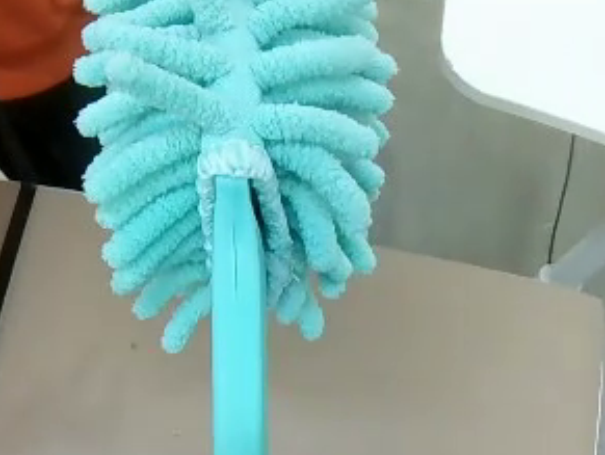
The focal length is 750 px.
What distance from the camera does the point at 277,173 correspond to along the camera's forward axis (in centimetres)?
13.8

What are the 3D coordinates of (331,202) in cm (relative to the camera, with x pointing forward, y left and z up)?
(14.0, -0.5, 0.5)

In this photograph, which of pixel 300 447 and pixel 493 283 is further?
pixel 493 283

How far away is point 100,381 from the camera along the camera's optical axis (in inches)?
17.09

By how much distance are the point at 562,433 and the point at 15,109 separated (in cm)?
57.2

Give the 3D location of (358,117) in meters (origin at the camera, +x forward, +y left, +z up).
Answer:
(0.146, -0.011, 0.022)

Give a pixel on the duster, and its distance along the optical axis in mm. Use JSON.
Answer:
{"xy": [229, 75], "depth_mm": 135}

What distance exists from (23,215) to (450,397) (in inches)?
11.77

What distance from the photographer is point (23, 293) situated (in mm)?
451

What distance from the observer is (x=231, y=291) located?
0.418 ft

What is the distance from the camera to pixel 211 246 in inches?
5.37

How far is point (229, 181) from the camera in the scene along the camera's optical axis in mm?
130

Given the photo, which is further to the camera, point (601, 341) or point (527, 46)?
point (527, 46)

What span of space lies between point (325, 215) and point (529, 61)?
48.7cm

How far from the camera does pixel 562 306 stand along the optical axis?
0.487 m

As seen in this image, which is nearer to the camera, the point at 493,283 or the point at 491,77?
the point at 493,283

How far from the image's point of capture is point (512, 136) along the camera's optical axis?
1597 mm

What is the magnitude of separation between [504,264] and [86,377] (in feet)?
3.838
